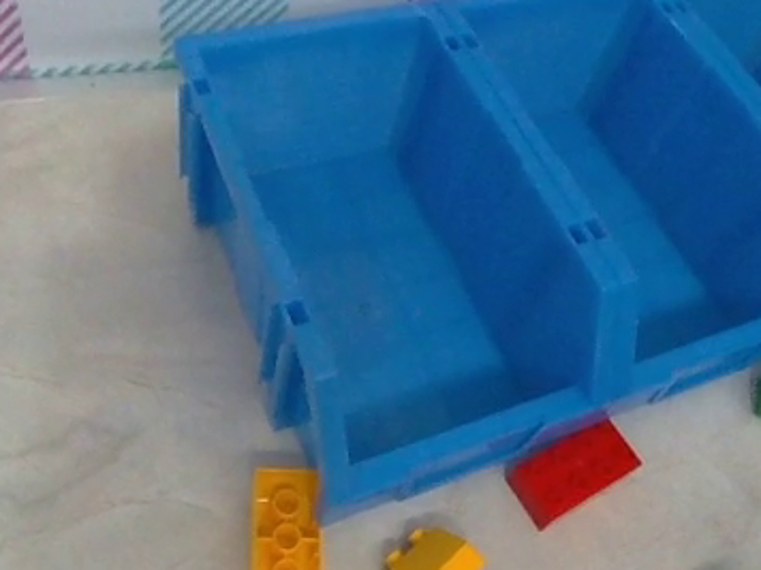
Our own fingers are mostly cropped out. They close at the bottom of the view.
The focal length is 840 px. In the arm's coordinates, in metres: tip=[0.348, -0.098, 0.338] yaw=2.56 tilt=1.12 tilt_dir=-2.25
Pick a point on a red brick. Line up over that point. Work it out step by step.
Red brick: at (573, 472)
Spot straight below the gripper: below the picture
Error right in the picture ≈ 0.160 m
Error up in the picture ≈ 0.143 m
Picture right, in the arm's axes = (cos(yaw), sin(yaw)) = (cos(2.56), sin(2.56)) = (-0.836, 0.549)
Picture up, in the arm's axes = (-sin(yaw), cos(yaw)) = (-0.549, -0.836)
Move = error right · picture right + error up · picture up = 0.160 · (-0.836, 0.549) + 0.143 · (-0.549, -0.836) = (-0.212, -0.032) m
New position = tip + move = (0.348, -0.098) + (-0.212, -0.032) = (0.136, -0.130) m
Distance to move = √((-0.212)² + (-0.032)²) = 0.214 m
Already lined up (within 0.02 m)? 0.214 ≥ 0.02, so no
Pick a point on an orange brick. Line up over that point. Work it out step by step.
Orange brick: at (287, 536)
Spot straight below the gripper: below the picture
Error right in the picture ≈ 0.015 m
Error up in the picture ≈ 0.106 m
Picture right, in the arm's axes = (cos(yaw), sin(yaw)) = (cos(2.56), sin(2.56)) = (-0.836, 0.549)
Picture up, in the arm's axes = (-sin(yaw), cos(yaw)) = (-0.549, -0.836)
Move = error right · picture right + error up · picture up = 0.015 · (-0.836, 0.549) + 0.106 · (-0.549, -0.836) = (-0.071, -0.080) m
New position = tip + move = (0.348, -0.098) + (-0.071, -0.080) = (0.277, -0.178) m
Distance to move = √((-0.071)² + (-0.080)²) = 0.107 m
Already lined up (within 0.02 m)? 0.107 ≥ 0.02, so no
